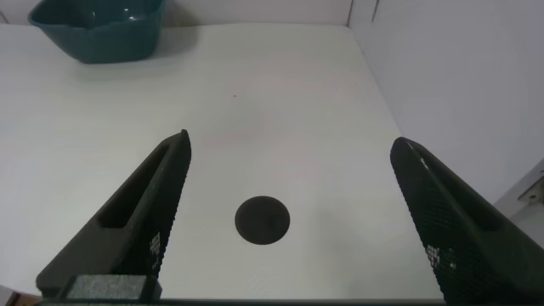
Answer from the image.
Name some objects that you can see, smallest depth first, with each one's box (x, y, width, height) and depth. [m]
1. black round disc: [235, 196, 55, 49]; 0.291 m
2. teal plastic bowl: [28, 0, 137, 64]; 0.420 m

